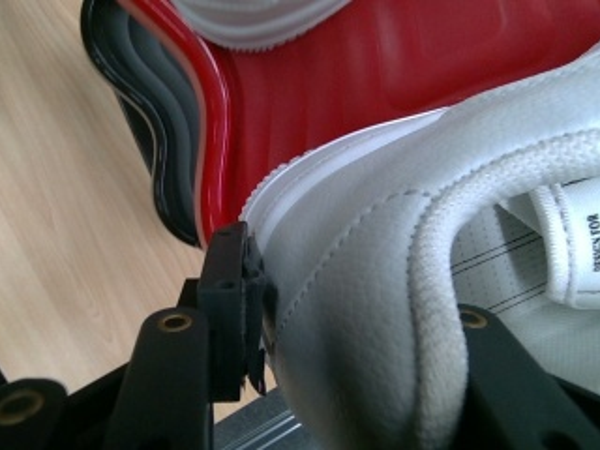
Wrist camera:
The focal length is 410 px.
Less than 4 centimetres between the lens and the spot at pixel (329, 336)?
No
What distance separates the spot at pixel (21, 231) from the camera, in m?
0.432 metres or so.
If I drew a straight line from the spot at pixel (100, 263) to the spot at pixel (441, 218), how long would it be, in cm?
Around 48.4 centimetres.
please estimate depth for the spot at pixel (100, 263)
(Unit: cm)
Approximately 47.2 centimetres.
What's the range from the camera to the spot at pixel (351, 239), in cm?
Looks like 7.5 centimetres.
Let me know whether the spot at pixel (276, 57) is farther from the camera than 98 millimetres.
Yes
